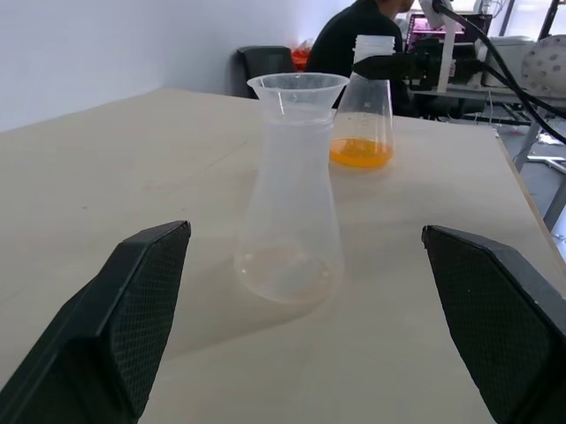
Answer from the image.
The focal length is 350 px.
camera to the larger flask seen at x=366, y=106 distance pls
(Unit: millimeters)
407 mm or so.
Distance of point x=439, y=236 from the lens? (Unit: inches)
It's roughly 3.8 in from the lens.
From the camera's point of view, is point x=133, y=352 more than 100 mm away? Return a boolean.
false
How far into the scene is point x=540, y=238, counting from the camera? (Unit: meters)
Roughly 0.349 m.
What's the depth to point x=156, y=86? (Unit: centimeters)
It's 81.9 cm away.
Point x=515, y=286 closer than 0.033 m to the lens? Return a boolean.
false
